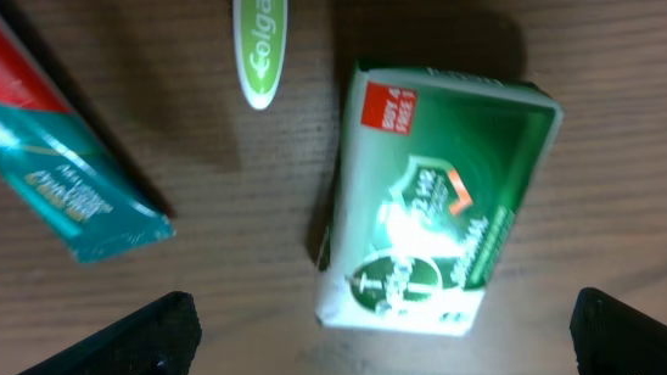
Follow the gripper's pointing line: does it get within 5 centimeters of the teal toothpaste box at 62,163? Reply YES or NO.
NO

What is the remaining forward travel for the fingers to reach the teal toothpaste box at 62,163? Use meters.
Only counting the approach direction, the teal toothpaste box at 62,163 is forward of the fingertip plane by 0.027 meters.

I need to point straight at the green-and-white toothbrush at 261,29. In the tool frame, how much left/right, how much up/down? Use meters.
The sideways and vertical offset from the gripper's axis to the green-and-white toothbrush at 261,29 is 0.028 meters to the left and 0.061 meters up.

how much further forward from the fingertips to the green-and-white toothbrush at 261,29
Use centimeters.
The remaining forward travel before the fingers are even with the green-and-white toothbrush at 261,29 is 3.3 centimeters.

